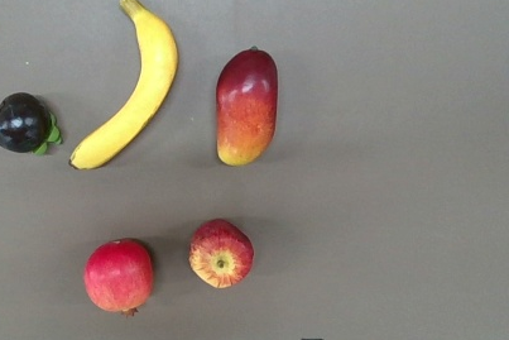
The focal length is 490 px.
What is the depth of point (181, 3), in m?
0.516
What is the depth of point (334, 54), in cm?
52.7
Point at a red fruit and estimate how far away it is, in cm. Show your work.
Position in the image: (119, 266)
Opposite edges: (118, 240), (118, 311)
Span in pixels = 311 − 240 = 71 px
Real span ≈ 7.6 cm
Distance = focal length × real span / span in pixels = 490 × 7.6 / 71 = 52.5 cm
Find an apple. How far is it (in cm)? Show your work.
Position in the image: (220, 250)
Opposite edges: (196, 230), (244, 277)
Span in pixels = √((244 − 196)² + (277 − 230)²) = 67 px
Real span ≈ 7.1 cm
Distance = focal length × real span / span in pixels = 490 × 7.1 / 67 = 51.9 cm
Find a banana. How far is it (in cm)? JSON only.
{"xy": [116, 133], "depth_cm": 51.1}
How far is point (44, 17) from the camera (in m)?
0.520
